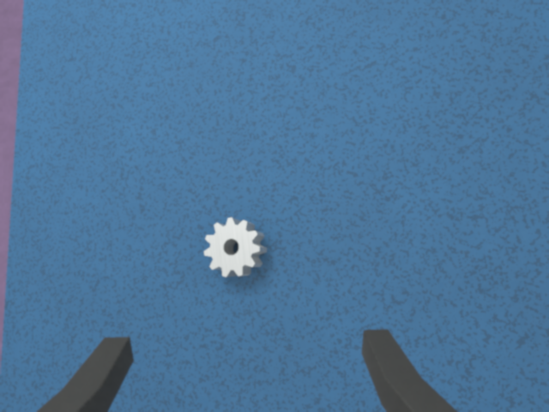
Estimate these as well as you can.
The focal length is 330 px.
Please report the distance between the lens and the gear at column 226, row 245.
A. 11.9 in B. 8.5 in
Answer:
B. 8.5 in
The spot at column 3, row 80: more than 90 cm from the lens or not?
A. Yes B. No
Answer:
A. Yes
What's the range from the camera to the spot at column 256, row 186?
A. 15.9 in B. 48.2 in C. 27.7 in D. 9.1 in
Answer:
D. 9.1 in
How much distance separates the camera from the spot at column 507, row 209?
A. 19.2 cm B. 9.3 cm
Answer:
A. 19.2 cm
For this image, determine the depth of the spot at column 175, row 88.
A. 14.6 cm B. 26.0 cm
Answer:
B. 26.0 cm
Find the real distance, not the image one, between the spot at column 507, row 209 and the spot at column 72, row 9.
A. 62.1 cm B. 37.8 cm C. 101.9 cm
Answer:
B. 37.8 cm
